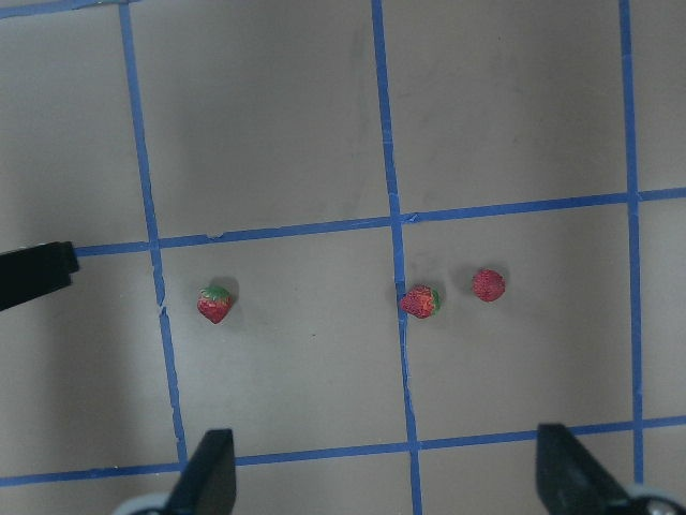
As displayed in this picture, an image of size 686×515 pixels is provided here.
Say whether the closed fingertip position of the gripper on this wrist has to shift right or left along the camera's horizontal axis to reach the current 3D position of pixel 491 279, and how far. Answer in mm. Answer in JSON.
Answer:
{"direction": "right", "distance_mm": 128}

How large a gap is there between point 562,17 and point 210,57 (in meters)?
0.335

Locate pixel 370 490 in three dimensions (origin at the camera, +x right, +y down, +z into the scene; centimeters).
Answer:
(2.8, 24.6, 52.8)

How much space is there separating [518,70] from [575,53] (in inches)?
2.20

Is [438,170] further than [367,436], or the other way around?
[367,436]

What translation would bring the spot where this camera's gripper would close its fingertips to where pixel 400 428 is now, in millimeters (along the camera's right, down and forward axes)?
(46, 119, 359)

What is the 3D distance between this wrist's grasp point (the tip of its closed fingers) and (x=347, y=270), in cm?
34.2

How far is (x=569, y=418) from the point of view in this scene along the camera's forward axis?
0.517 meters

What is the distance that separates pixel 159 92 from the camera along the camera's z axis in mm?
479

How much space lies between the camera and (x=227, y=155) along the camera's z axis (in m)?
0.486

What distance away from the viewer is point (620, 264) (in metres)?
0.497

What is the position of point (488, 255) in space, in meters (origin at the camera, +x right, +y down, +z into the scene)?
(0.144, -0.003, 0.497)

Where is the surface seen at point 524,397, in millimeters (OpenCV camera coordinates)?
(186, 143, 514)

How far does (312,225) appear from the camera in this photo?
49.4cm

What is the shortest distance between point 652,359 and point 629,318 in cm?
5.1

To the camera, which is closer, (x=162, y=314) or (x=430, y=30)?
(x=430, y=30)

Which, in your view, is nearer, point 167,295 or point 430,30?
point 430,30

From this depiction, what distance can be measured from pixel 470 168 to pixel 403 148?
6.8cm

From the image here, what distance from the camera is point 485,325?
506 millimetres

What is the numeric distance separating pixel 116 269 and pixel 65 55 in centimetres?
21.1

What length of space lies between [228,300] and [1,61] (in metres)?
0.317

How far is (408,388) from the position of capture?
1.686ft

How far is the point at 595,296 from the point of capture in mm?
501

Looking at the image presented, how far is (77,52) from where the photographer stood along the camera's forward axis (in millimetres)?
474

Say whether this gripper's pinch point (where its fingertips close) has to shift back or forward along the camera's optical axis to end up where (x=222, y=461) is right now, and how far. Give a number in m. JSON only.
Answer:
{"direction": "back", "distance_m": 0.028}
